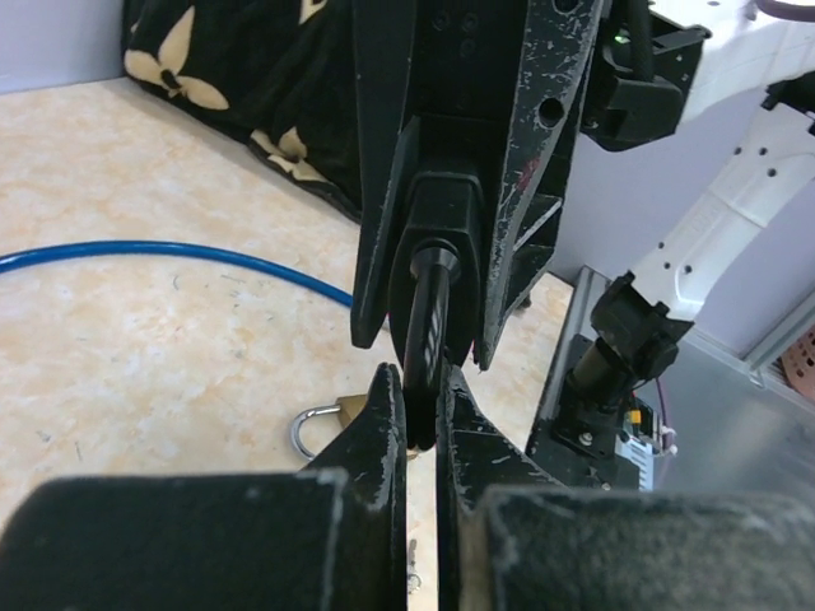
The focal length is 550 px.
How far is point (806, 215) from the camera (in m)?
0.734
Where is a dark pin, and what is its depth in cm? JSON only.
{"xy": [431, 320], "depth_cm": 13.6}
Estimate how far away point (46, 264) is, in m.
0.468
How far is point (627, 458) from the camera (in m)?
0.565
